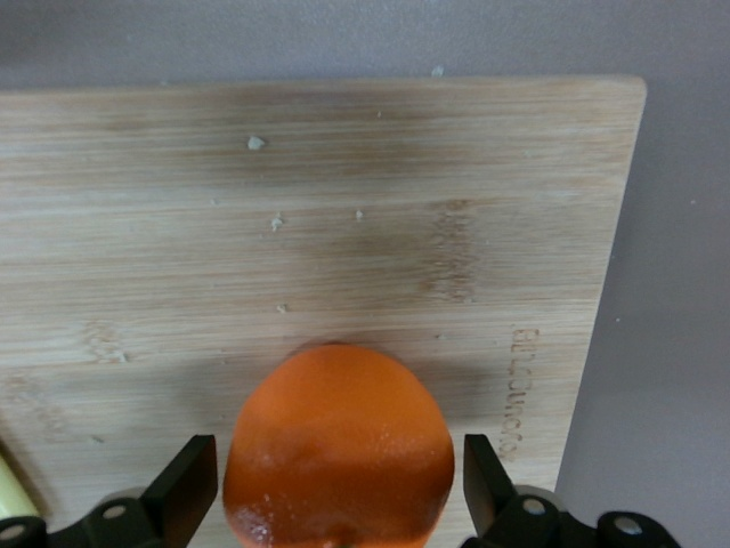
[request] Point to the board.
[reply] (343, 206)
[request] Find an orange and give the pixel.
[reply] (339, 446)
